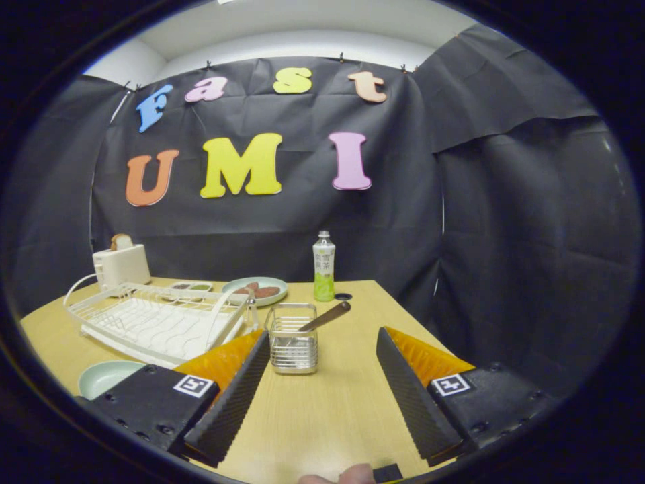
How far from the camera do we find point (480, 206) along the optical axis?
616 mm

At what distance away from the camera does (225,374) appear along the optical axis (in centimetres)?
8.0

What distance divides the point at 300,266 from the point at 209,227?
0.42 meters

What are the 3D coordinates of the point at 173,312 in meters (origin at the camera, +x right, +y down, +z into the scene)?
(-0.356, 0.190, 0.395)

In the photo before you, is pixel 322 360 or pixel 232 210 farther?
pixel 232 210

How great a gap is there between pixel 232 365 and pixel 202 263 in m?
0.84

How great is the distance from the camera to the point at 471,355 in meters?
0.57

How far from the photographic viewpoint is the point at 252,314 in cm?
41.9

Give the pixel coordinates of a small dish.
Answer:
[191,287]

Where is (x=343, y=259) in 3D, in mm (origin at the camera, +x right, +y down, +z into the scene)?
(86, 83, 876)

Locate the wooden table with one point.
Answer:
(318,417)

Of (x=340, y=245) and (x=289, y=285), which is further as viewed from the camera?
(x=340, y=245)

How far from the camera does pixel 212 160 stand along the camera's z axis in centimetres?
77.7

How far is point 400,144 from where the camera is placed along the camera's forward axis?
86.0cm

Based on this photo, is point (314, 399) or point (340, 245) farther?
point (340, 245)

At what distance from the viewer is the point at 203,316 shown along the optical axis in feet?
1.32

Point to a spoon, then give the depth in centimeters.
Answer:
(325, 316), 21.8 centimeters

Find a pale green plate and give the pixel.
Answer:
(107, 376)

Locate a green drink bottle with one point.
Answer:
(324, 267)

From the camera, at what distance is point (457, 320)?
714 millimetres

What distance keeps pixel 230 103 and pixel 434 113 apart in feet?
3.22

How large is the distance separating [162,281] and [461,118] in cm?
142.4

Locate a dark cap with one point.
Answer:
(343, 296)
